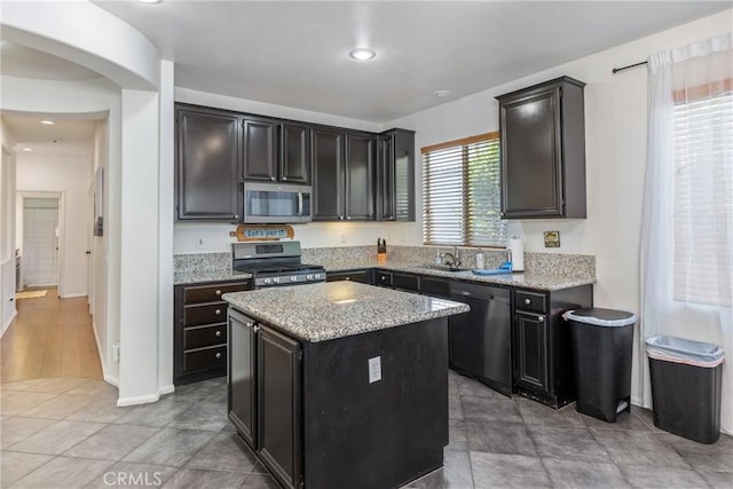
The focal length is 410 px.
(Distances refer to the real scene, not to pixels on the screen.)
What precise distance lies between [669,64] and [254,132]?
3.37 meters

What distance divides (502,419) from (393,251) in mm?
2754

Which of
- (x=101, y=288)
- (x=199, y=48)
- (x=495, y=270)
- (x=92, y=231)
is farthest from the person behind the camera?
(x=92, y=231)

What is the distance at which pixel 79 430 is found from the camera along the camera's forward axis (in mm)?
2723

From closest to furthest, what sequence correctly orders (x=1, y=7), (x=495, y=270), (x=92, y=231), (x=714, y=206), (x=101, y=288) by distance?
(x=1, y=7), (x=714, y=206), (x=495, y=270), (x=101, y=288), (x=92, y=231)

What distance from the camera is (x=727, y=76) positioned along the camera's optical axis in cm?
255

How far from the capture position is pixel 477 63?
339cm

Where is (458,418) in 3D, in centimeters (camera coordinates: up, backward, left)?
(-121, -286, -64)

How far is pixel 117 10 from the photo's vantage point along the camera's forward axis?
2529 millimetres

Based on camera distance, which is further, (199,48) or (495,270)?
(495,270)

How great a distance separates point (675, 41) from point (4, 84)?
5.12 meters

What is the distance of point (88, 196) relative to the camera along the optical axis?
7719 millimetres

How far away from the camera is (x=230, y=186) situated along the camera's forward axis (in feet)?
12.7

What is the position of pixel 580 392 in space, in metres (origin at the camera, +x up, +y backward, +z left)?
(-1.04, -2.88, -1.50)

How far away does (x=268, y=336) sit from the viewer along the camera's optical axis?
2053mm

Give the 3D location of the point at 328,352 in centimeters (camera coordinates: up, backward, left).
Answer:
(-48, -182, 17)

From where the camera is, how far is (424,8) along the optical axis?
8.29ft

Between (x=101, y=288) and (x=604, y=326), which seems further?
(x=101, y=288)

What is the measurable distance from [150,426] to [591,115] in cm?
397

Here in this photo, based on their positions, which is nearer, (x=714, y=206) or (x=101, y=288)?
(x=714, y=206)

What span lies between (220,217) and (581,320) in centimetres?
311

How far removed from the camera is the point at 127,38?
272 centimetres

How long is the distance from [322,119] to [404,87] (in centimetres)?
129
